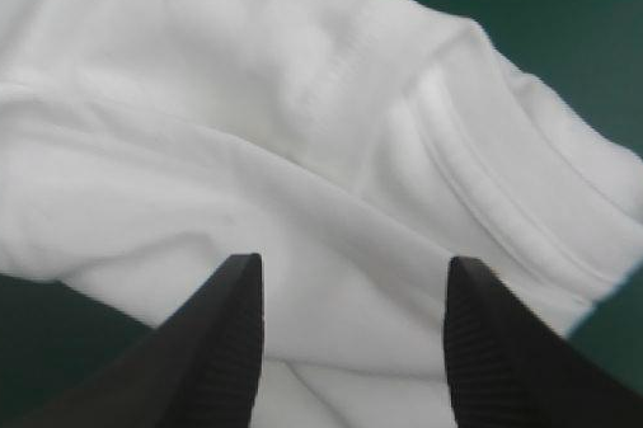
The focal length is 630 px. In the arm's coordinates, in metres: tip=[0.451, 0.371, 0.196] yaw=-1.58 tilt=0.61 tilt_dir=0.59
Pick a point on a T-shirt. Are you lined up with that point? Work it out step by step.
T-shirt: at (195, 114)
Where the gripper would land if it went straight down: (430, 275)
Offset right in the picture ≈ -0.076 m
Offset up in the picture ≈ 0.048 m
Picture right, in the arm's axes = (cos(yaw), sin(yaw)) = (cos(-1.58), sin(-1.58)) = (-0.009, -1.000)
Picture up, in the arm's axes = (-sin(yaw), cos(yaw)) = (1.000, -0.009)
Move = offset right × picture right + offset up × picture up = -0.076 × (-0.009, -1.000) + 0.048 × (1.000, -0.009) = (0.049, 0.076) m
Goal = tip + move = (0.451, 0.371) + (0.049, 0.076) = (0.500, 0.447) m
Length of the move = √(0.049² + 0.076²) = 0.090 m
Lined up (within 0.02 m)? 0.090 ≥ 0.02, so no
